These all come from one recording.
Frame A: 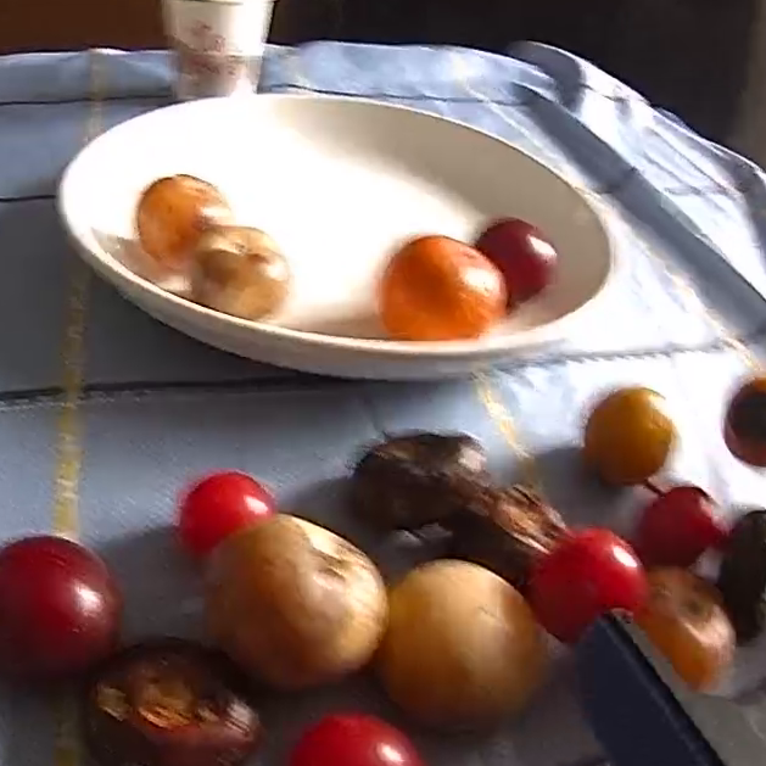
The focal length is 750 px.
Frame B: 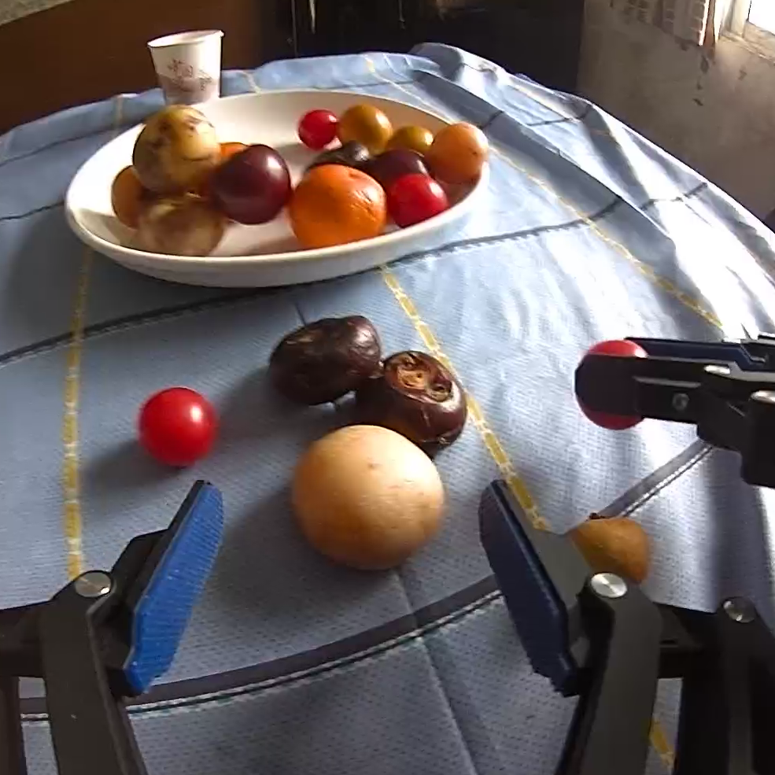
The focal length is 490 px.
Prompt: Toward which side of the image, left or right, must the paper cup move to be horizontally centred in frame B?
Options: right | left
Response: right

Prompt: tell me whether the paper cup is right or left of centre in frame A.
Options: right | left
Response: left

